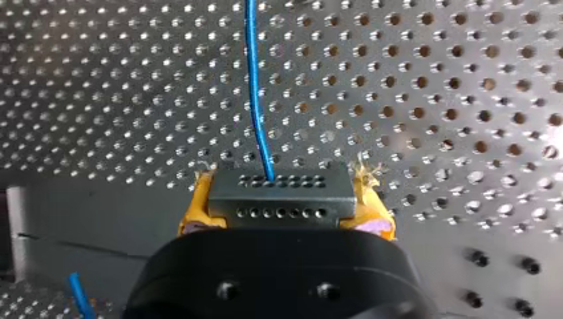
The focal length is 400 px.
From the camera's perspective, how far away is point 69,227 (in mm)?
375

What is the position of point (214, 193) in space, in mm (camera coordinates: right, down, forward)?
(-20, 9, 118)

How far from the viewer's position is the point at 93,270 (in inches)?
14.75

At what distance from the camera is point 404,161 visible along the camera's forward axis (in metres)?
0.276

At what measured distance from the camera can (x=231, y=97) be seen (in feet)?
1.004

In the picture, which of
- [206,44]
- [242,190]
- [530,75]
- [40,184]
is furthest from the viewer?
[40,184]

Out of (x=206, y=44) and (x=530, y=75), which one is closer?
(x=530, y=75)

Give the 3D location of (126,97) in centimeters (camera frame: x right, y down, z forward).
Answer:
(-12.8, -5.6, 33.3)

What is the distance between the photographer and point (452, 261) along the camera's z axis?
0.906 feet

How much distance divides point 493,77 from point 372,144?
0.085 m

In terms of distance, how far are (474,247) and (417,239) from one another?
37mm

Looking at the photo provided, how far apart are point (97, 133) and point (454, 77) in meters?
0.288

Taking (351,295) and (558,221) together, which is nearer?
(351,295)

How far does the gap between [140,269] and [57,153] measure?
130 millimetres

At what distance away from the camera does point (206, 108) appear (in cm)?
31.4

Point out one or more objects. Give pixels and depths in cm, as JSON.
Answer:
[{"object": "connector", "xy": [278, 202], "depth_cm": 11.4}]

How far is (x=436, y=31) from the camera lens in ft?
0.844

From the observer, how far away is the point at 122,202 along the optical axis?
1.157 feet
